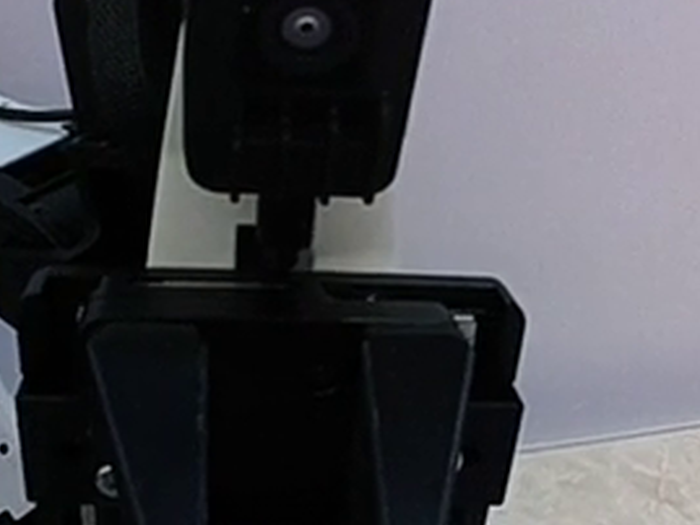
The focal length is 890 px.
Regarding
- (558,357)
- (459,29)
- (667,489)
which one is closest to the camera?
(459,29)

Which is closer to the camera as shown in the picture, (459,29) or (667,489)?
(459,29)

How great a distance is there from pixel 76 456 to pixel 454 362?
0.075 metres

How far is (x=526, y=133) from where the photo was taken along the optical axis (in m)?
0.646

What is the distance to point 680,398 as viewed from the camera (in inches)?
31.32

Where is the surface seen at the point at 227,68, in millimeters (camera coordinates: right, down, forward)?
(-18, -28, 128)

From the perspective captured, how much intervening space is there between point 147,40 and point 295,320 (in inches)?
3.80

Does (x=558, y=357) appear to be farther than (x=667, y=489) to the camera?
Yes

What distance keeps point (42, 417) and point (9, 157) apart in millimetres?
169

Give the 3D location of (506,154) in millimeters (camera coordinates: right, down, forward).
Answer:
(116, -80, 651)

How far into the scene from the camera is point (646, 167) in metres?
0.677

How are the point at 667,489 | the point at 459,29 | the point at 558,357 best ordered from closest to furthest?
the point at 459,29 → the point at 667,489 → the point at 558,357

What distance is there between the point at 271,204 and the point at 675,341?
0.678 m

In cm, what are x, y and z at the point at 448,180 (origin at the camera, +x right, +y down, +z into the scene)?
(7.3, -6.1, 65.4)

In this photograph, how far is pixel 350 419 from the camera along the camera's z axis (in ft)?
0.533

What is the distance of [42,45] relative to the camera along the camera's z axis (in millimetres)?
560

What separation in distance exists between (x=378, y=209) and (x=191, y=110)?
0.063 meters

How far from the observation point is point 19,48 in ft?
1.827

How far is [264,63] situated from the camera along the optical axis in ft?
0.419

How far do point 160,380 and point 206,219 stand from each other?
0.045 metres

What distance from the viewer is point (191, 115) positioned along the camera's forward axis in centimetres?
13.2

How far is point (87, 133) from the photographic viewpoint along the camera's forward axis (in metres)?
0.255
